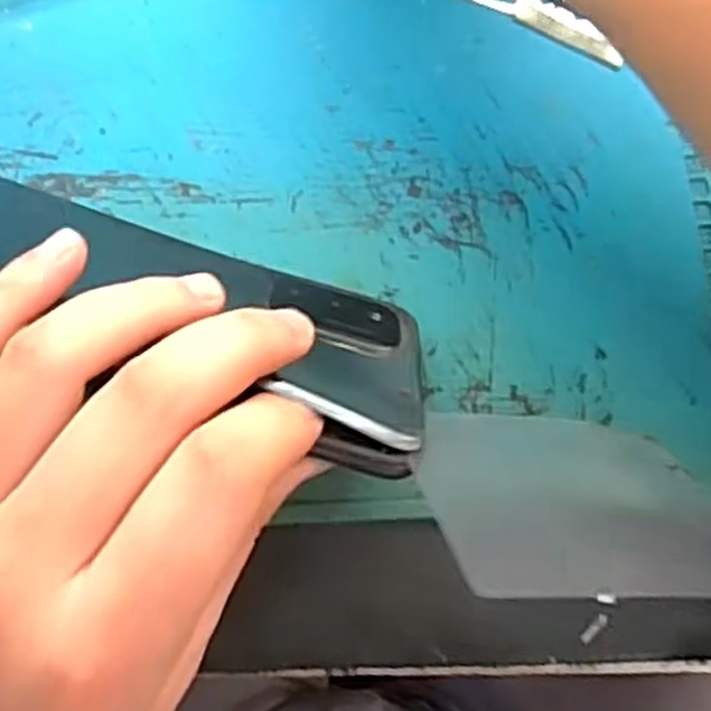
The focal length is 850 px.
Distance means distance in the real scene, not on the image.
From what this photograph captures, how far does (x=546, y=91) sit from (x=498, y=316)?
0.08m

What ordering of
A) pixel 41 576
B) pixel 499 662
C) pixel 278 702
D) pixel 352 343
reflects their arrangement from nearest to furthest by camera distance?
pixel 41 576 < pixel 352 343 < pixel 499 662 < pixel 278 702

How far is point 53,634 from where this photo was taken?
6.32 inches

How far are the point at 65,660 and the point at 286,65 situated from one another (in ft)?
0.66

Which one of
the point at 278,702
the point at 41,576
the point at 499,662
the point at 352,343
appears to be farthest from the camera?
the point at 278,702

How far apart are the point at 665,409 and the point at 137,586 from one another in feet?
0.61

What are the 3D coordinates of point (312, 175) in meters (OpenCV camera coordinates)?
(-0.014, -0.061, 0.281)

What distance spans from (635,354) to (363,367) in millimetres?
98

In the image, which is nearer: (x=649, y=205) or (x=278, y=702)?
(x=649, y=205)

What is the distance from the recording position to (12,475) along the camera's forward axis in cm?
17.1

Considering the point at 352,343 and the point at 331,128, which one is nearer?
the point at 352,343

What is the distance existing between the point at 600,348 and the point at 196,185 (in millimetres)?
139

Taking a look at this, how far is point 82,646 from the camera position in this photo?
0.16m

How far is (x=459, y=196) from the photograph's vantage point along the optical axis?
289 mm

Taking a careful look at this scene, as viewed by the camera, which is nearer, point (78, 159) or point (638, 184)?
point (78, 159)

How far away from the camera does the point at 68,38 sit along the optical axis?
27.0cm

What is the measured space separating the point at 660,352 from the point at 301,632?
0.14 metres

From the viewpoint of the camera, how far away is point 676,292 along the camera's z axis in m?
0.30

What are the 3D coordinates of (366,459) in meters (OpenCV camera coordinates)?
(0.001, 0.024, 0.219)

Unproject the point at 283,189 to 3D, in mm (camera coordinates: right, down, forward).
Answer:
(-24, -56, 279)

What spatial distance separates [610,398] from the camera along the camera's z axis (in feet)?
0.95

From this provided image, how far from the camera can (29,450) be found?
17.3cm

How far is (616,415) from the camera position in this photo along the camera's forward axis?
0.952ft
